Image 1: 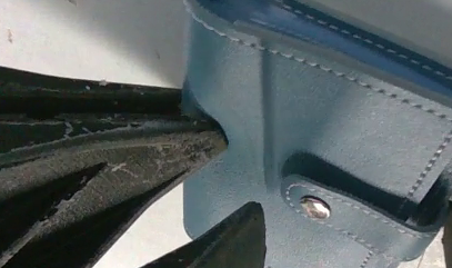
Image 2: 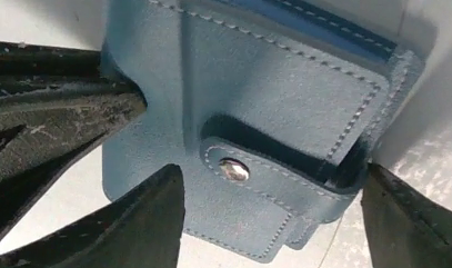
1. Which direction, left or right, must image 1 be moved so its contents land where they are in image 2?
Left.
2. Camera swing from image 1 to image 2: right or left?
Right.
